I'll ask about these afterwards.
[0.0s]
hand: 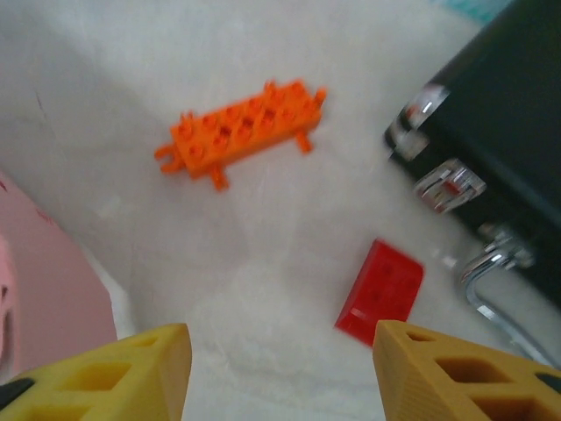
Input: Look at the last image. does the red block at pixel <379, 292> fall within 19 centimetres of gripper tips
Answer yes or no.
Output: Yes.
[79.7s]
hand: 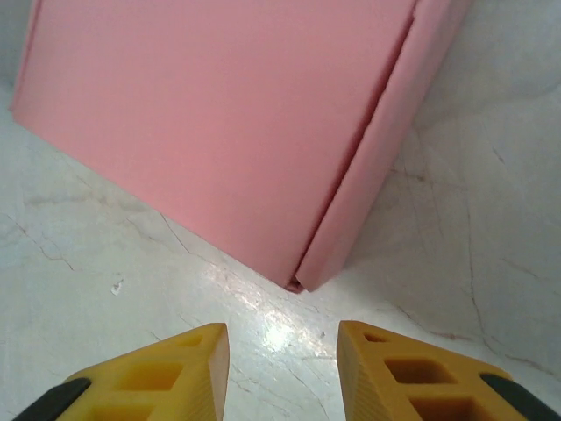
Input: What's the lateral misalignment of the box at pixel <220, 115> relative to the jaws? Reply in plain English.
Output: Should be 1.8 centimetres left.
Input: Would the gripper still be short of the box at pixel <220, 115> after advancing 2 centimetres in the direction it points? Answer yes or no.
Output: Yes.
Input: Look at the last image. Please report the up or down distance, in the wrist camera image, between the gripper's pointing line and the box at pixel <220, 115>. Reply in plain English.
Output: 5.3 centimetres up in the tool frame.
